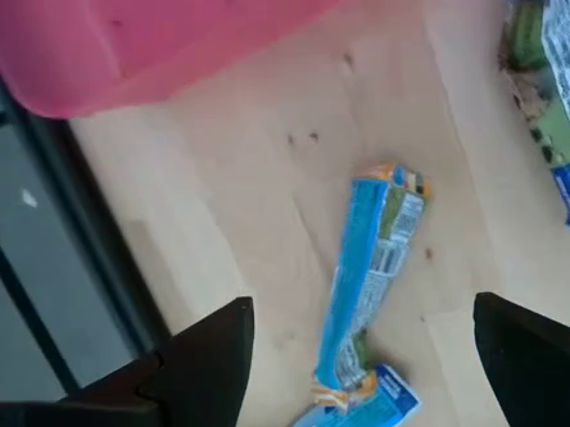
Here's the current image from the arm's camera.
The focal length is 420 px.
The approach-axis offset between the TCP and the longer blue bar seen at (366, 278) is 9.5 cm.
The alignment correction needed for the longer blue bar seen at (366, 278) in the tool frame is 1.2 cm right and 3.8 cm down.
